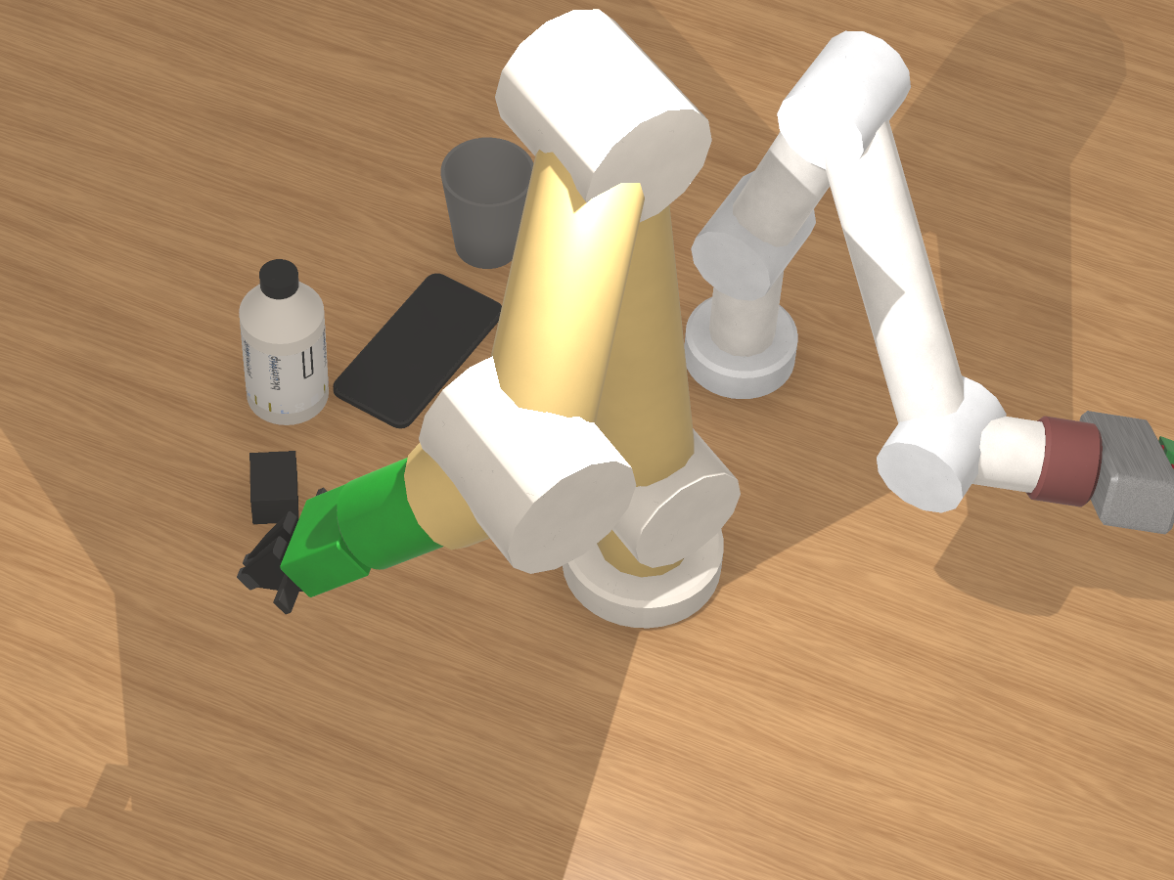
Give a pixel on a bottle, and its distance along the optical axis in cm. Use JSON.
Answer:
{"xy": [284, 346], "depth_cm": 224.0}

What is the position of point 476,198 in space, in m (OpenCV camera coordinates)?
(-0.093, -0.204, 2.435)

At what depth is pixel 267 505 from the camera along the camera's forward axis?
7.342ft

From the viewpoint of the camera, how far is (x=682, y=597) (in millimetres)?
2189

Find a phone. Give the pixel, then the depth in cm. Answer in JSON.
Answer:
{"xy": [418, 350], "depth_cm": 235.9}

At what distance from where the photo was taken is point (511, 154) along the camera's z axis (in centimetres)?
239.8

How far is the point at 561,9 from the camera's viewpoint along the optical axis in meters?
2.619

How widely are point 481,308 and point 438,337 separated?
4.7 centimetres

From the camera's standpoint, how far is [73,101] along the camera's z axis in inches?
99.52

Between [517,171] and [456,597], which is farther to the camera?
[517,171]

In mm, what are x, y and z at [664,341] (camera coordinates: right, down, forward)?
(53, -67, 1963)

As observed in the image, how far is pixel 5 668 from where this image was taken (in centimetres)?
216.8

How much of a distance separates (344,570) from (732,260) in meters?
0.512

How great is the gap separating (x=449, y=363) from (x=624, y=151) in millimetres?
628

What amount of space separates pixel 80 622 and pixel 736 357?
0.562 meters

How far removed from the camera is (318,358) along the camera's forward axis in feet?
7.466

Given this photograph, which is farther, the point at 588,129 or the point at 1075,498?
the point at 1075,498

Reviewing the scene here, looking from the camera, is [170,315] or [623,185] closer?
[623,185]

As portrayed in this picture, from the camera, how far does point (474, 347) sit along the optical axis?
7.771 ft
